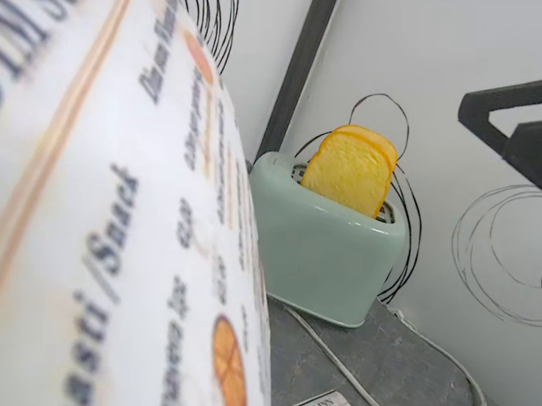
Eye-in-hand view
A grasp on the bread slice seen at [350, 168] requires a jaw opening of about 100mm.
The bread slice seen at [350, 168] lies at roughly 615mm from the camera.
